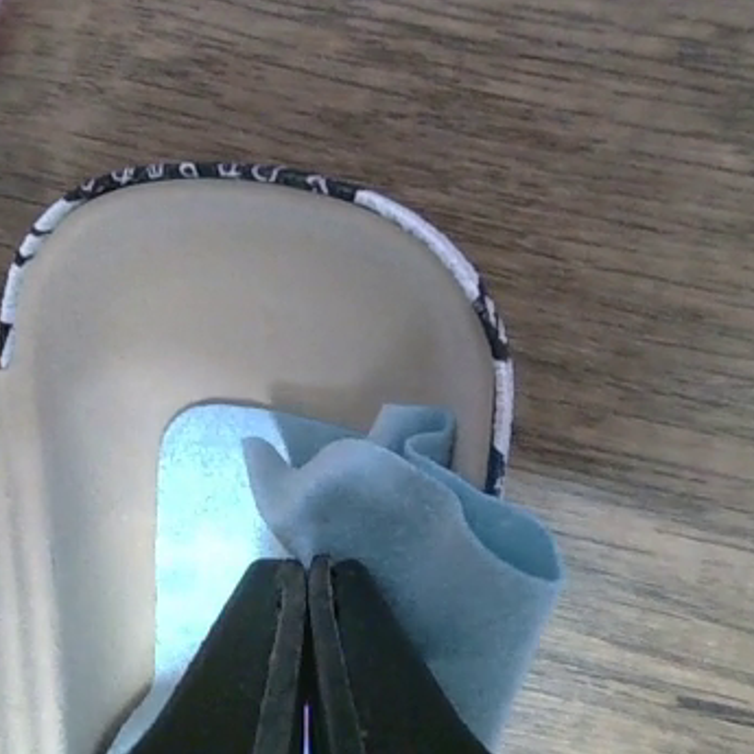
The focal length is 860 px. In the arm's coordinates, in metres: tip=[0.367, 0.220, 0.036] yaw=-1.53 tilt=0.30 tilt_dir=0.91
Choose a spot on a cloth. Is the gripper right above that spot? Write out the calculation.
Cloth: at (258, 484)
Spot straight below the gripper: (342, 518)
Error right in the picture ~ -0.008 m
Error up in the picture ~ 0.009 m
Picture right, in the arm's axes = (cos(yaw), sin(yaw)) = (cos(-1.53), sin(-1.53)) = (0.041, -0.999)
Picture up, in the arm's axes = (-sin(yaw), cos(yaw)) = (0.999, 0.041)
Move = error right * picture right + error up * picture up = -0.008 * (0.041, -0.999) + 0.009 * (0.999, 0.041) = (0.009, 0.008) m
New position = tip + move = (0.367, 0.220) + (0.009, 0.008) = (0.376, 0.228) m
Distance to move = sqrt(0.009**2 + 0.008**2) = 0.012 m
Lined up (within 0.02 m)? 0.012 < 0.02, so yes
